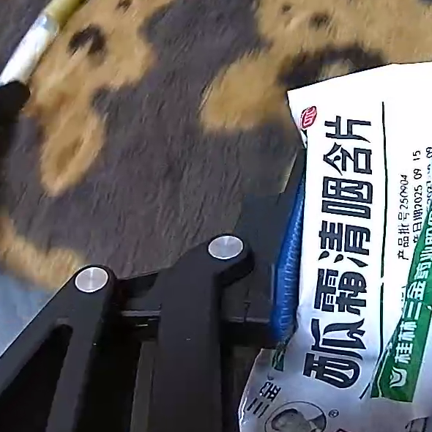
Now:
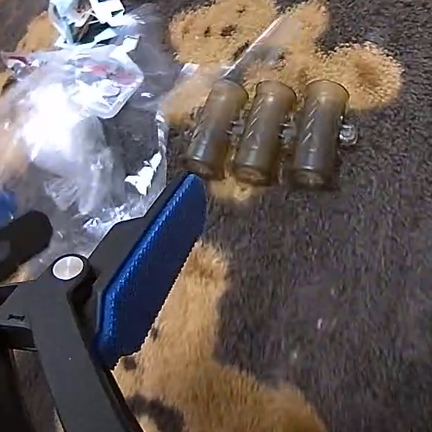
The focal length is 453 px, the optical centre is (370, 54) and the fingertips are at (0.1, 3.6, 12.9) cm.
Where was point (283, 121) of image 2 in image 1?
out of view
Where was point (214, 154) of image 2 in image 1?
out of view
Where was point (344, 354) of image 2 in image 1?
out of view
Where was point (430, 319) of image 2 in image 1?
out of view
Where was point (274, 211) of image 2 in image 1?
out of view
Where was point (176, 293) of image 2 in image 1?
out of view
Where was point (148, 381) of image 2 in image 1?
[344, 31]
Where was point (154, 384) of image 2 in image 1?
[352, 30]
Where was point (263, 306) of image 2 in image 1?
out of view
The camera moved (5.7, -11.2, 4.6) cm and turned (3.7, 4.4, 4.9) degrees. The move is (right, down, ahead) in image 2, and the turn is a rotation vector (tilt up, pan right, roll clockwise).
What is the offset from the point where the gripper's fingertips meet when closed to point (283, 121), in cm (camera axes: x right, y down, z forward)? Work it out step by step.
Match in image 1: out of view, so can't triangulate
Depth ≈ 17.2 cm
Right of the camera = (x - centre x) * depth / focal length = (283 - 370) * 17.2 / 453 = -3.3 cm
Down from the camera = (y - centre y) * depth / focal length = (121 - 54) * 17.2 / 453 = 2.5 cm
From the fingertips = (right, down, depth) - fingertips = (-3.3, 2.5, 17.2) - (0.1, 3.6, 12.9) = (-3.4, -1.1, 4.3) cm
Between the fingers? no
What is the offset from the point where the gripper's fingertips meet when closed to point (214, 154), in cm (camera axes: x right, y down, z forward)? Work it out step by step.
Match in image 1: out of view, so can't triangulate
Depth ≈ 16.5 cm
Right of the camera ≈ -6.0 cm
Down from the camera ≈ 3.9 cm
From the fingertips = (right, down, depth) - fingertips = (-6.0, 3.9, 16.5) - (0.1, 3.6, 12.9) = (-6.1, 0.3, 3.6) cm
Between the fingers? no
